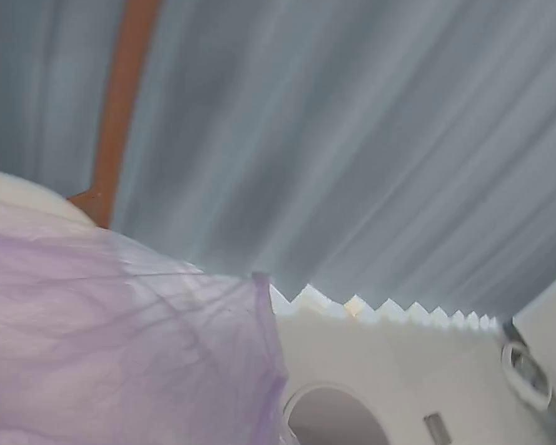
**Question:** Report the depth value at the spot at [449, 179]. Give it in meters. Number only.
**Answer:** 0.804

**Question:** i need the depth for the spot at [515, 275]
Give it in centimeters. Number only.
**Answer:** 138.5

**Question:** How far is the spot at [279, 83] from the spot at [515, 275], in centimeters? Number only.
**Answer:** 147.6

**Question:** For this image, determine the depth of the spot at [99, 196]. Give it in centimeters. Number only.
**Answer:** 29.8

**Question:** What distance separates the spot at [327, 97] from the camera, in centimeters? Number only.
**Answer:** 57.0

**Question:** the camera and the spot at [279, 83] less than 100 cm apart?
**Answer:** Yes

